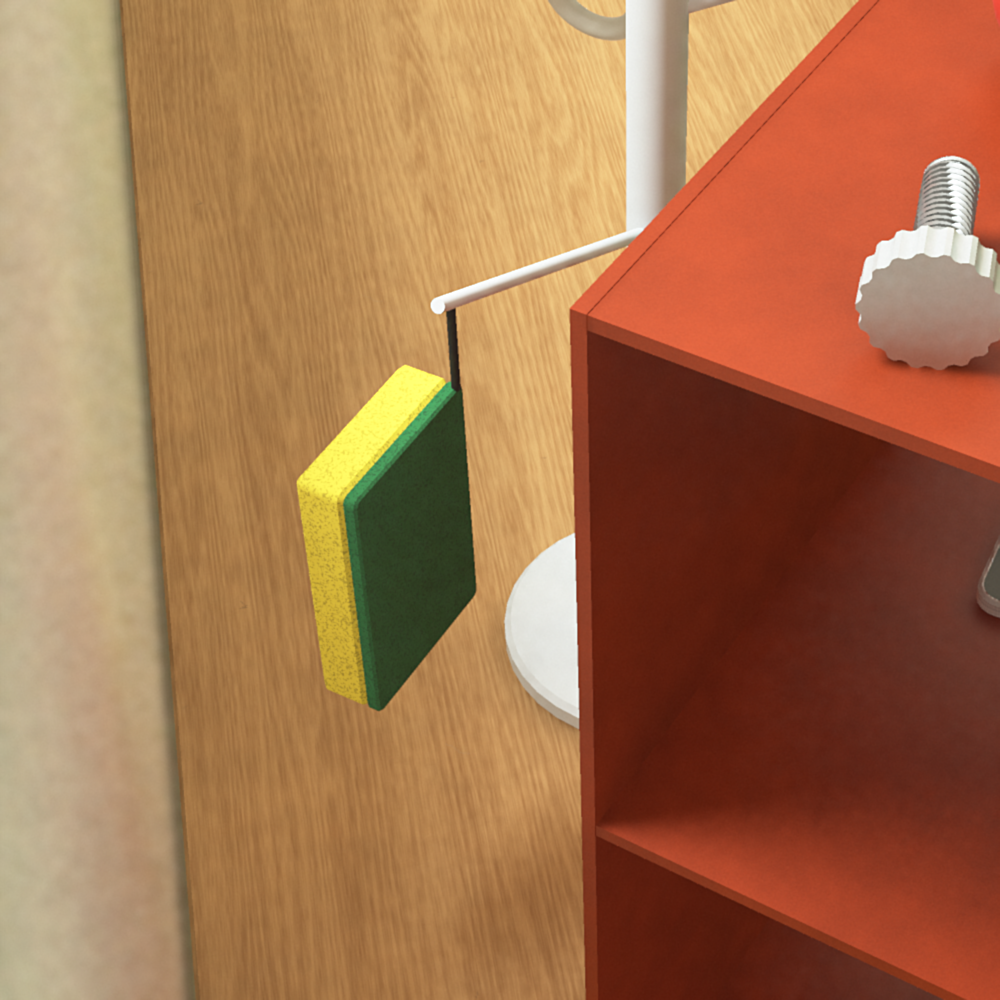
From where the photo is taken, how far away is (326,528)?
0.858 meters

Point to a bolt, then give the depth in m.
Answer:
(934, 278), 0.602 m

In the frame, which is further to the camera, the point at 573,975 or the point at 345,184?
the point at 345,184

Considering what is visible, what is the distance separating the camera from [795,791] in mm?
806

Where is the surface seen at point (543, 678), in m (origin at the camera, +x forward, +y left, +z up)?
(1.133, -0.021, -0.085)

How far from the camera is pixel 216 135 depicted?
149.1cm

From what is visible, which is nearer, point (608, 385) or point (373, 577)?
point (608, 385)

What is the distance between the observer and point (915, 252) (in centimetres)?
59.9

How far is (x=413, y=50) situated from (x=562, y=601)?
52.2 centimetres

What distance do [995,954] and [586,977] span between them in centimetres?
16.9

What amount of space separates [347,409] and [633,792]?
52.9cm

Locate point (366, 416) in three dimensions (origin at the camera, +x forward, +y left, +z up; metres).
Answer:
(0.872, 0.049, 0.031)

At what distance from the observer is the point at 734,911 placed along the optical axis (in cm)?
98.5

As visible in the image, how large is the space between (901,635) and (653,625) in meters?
0.123

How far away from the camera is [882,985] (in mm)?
1010

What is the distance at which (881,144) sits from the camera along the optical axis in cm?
69.6

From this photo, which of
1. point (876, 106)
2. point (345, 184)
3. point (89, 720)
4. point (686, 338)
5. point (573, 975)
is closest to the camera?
point (686, 338)

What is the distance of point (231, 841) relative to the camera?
108.7 centimetres
